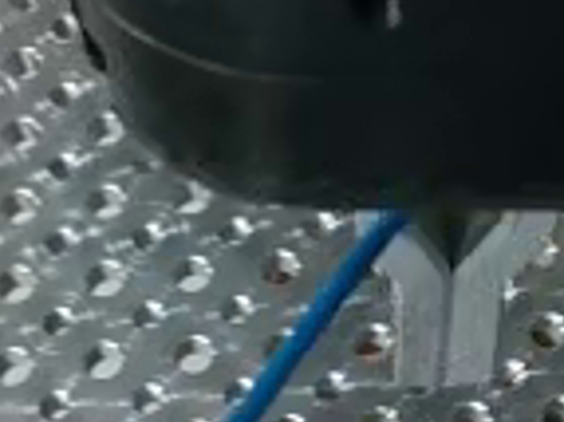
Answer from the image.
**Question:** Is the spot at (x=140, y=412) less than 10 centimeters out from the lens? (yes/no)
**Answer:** No

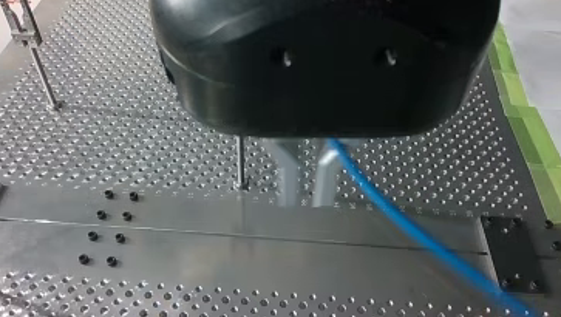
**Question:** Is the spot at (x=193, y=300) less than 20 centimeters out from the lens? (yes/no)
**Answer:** No

